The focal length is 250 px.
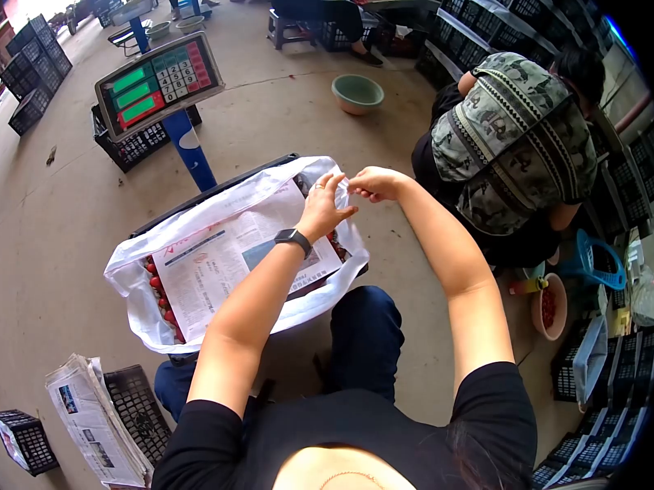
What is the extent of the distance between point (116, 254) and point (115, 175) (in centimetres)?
85.8

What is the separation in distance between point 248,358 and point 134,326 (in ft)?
1.171

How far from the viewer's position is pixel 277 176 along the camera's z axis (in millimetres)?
557

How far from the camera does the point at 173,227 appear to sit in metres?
0.486

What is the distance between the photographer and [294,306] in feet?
1.541

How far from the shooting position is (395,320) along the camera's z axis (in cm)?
54.8

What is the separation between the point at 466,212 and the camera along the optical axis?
629 millimetres

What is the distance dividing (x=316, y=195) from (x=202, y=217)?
0.266 metres

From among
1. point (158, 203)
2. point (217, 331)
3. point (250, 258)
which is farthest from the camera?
point (158, 203)

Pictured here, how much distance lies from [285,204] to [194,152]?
278 mm

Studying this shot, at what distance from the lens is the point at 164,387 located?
0.429 m

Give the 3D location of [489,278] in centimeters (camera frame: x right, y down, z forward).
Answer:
(22.5, 4.3, 29.1)

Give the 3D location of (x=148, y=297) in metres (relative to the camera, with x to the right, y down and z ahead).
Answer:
(-0.380, 0.111, 0.429)

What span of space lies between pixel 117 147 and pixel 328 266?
3.924 feet

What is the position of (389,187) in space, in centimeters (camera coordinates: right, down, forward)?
(10.8, -9.7, 41.2)

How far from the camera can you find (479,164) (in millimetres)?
528

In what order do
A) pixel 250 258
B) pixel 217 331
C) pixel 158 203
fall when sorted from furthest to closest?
pixel 158 203 → pixel 250 258 → pixel 217 331

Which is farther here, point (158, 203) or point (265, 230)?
point (158, 203)

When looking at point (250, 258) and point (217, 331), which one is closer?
point (217, 331)

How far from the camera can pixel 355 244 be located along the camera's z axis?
1.501ft

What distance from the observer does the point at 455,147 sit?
1.909 feet

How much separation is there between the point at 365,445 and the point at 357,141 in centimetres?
119.3

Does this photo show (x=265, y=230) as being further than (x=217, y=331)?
Yes
